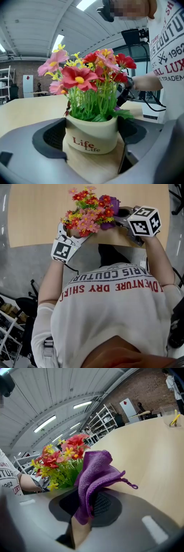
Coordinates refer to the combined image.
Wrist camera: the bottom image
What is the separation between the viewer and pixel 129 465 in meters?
0.179

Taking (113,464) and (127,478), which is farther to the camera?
(113,464)

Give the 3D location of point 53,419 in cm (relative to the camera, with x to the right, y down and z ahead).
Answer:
(-225.1, -242.5, 232.6)

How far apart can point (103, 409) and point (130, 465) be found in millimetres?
4286

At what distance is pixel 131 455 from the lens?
0.678ft

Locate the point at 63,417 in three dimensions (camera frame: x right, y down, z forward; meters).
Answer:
(-1.881, -2.929, 2.780)

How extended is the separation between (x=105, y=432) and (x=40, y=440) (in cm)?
537.9

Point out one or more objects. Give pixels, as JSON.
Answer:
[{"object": "purple cloth", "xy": [95, 476]}]

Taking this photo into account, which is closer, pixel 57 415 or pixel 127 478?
pixel 127 478

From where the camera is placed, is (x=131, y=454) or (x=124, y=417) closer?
(x=131, y=454)

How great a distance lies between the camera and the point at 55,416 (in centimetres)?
174.2

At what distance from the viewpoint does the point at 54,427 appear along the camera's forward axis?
10.206ft

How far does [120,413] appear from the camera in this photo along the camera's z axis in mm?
2658

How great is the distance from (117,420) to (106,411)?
4.693ft

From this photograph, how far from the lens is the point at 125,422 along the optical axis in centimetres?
285.8

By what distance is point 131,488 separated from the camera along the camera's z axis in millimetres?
119

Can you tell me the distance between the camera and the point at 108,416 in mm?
3152

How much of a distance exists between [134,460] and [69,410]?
4.217 meters
